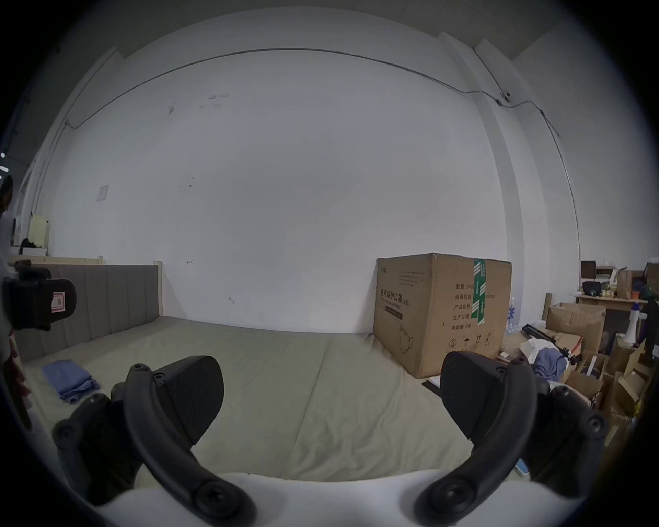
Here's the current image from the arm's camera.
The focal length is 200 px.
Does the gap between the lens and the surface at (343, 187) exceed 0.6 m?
Yep
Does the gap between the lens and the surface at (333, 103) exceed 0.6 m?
Yep
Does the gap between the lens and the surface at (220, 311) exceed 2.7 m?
Nope
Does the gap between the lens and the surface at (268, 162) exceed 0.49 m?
Yep
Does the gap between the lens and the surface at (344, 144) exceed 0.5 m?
Yep
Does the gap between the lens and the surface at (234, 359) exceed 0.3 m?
Yep
